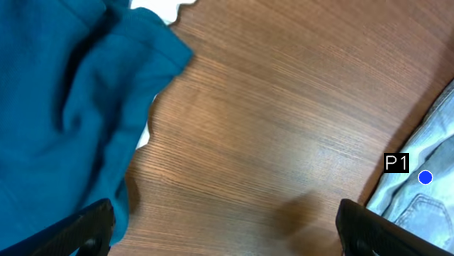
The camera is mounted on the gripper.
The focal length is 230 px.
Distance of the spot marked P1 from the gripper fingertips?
approximately 36.7 cm
